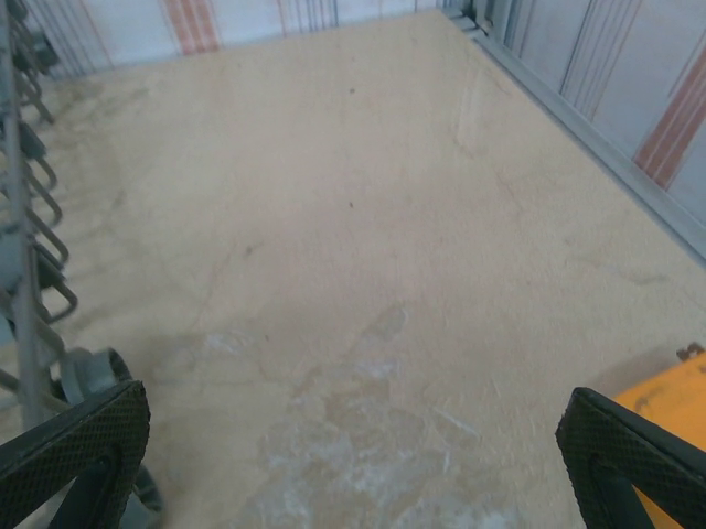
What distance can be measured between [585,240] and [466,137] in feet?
0.349

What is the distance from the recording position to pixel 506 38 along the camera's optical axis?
0.434 m

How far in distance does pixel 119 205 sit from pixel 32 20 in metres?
0.230

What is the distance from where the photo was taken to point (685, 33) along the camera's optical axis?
27.2 centimetres

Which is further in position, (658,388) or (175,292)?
(175,292)

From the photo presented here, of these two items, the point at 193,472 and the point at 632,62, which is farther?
the point at 632,62

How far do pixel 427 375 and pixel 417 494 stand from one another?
0.156ft

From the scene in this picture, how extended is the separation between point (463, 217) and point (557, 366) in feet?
0.312

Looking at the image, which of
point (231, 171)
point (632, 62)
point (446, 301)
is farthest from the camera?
point (632, 62)

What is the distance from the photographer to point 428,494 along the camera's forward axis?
0.526 feet

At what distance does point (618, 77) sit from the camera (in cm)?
32.6

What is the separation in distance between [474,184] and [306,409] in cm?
16.5

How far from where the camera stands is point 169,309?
21.8 cm

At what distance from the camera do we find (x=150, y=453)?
0.175 m

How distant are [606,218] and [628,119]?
138 millimetres

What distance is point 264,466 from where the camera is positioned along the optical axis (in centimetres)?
16.9

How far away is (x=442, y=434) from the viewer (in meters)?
0.173

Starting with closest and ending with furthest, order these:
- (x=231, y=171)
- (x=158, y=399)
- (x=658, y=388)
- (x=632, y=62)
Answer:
(x=658, y=388) → (x=158, y=399) → (x=231, y=171) → (x=632, y=62)

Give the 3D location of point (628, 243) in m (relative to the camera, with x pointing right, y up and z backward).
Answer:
(0.147, 0.010, -0.228)

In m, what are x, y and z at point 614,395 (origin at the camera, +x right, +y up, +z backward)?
(0.110, -0.055, -0.178)

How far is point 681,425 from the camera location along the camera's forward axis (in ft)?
0.491

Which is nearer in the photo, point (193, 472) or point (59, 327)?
point (193, 472)

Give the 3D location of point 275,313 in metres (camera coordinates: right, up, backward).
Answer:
(-0.037, -0.025, -0.213)
